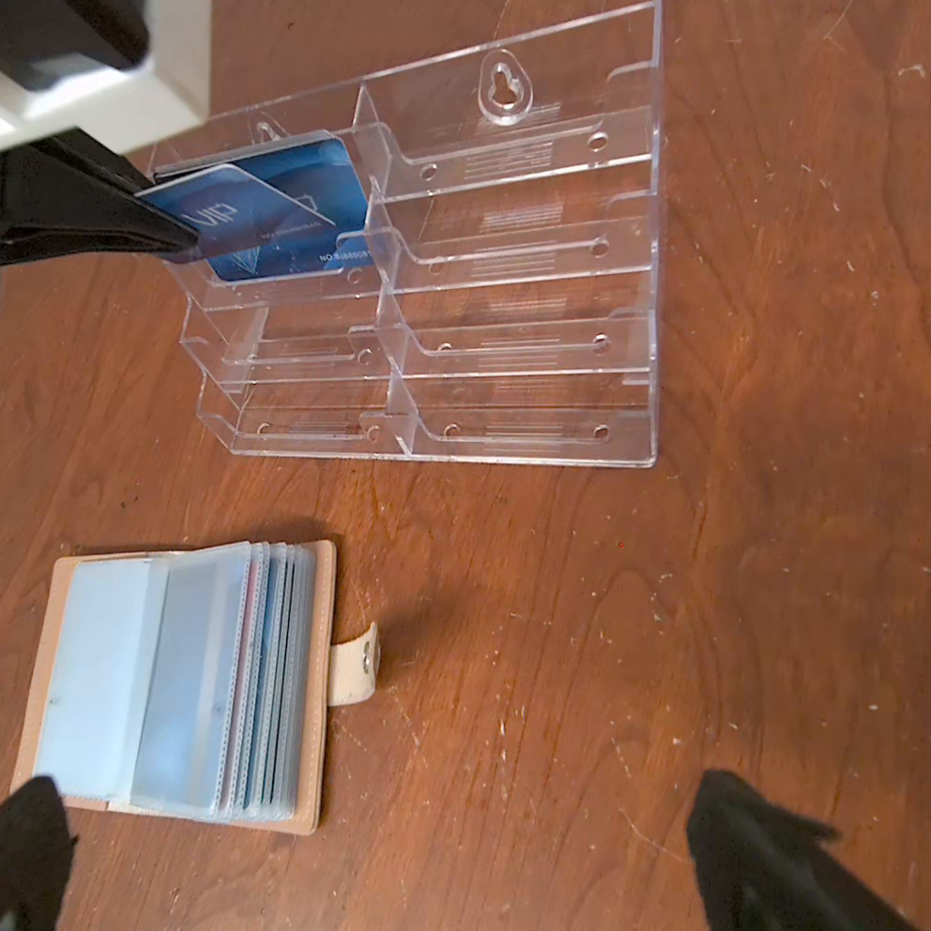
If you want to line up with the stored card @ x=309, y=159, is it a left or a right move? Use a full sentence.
The stored card @ x=309, y=159 lies to the gripper's left.
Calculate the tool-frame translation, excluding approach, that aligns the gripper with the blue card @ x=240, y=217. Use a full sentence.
The sideways and vertical offset from the gripper's axis to the blue card @ x=240, y=217 is 6 centimetres to the left and 5 centimetres up.
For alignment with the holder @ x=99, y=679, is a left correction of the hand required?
Yes.
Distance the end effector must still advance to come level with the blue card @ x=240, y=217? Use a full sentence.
The remaining forward travel before the fingers are even with the blue card @ x=240, y=217 is 20 centimetres.
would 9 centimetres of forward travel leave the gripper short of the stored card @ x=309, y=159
Yes.
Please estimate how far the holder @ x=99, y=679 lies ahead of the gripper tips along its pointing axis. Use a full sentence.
Along the tool axis, the holder @ x=99, y=679 sits beyond the tool tip by 15 centimetres.
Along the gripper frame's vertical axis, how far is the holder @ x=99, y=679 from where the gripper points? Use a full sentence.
The gripper's vertical error to the holder @ x=99, y=679, expressed in its own frame, is 13 centimetres down.
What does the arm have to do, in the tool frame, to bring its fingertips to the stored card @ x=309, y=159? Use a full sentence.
In the end effector's own frame, reaching the stored card @ x=309, y=159 takes a move of 3 centimetres to the left, 7 centimetres up and 19 centimetres forward.
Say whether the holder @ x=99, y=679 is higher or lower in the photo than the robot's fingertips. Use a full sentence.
The holder @ x=99, y=679 is higher in the photo.
